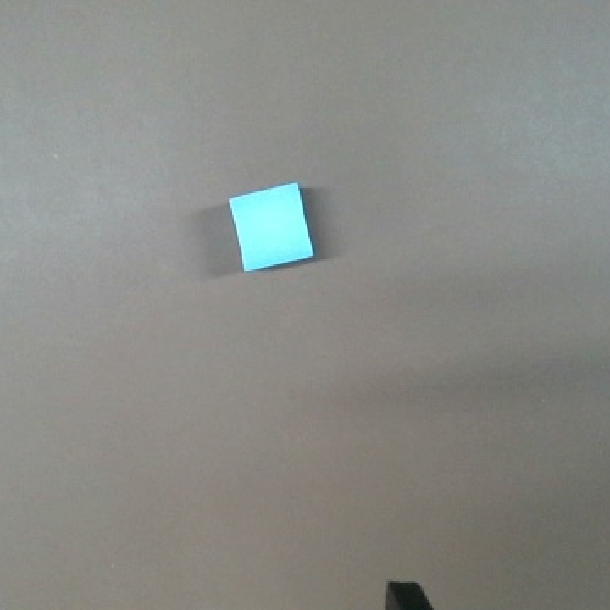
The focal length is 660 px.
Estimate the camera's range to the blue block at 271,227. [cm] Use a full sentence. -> The estimated depth of the blue block at 271,227 from the camera is 54 cm.
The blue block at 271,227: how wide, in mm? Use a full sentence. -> Edge to edge, the blue block at 271,227 spans 56 mm.
